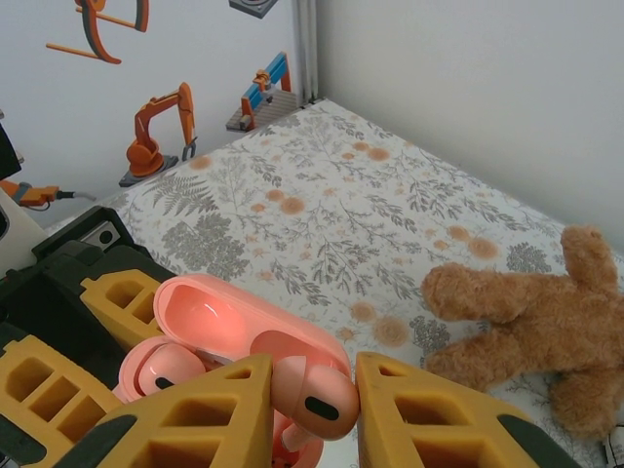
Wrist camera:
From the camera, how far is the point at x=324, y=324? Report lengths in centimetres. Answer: About 47.6 cm.
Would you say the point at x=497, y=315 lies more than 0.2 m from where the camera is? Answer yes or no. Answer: Yes
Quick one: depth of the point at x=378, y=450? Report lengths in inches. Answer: 2.5 in from the camera.
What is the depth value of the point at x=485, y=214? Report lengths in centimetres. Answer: The point at x=485, y=214 sits about 59.3 cm away.
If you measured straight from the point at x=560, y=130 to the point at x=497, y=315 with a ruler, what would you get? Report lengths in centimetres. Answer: Around 32.3 cm, point to point.
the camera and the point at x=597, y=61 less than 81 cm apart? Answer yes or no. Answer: Yes
